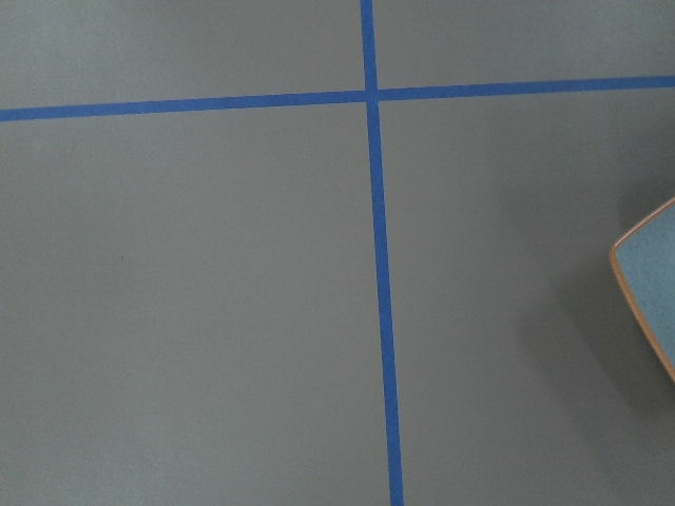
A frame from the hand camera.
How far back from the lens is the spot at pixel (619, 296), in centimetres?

About 38.9 centimetres.

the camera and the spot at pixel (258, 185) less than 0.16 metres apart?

No

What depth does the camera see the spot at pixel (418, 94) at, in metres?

It's roughly 0.401 metres from the lens.

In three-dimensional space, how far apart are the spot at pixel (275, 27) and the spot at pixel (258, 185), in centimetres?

Just about 13.3 centimetres.

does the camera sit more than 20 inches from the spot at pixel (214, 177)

No

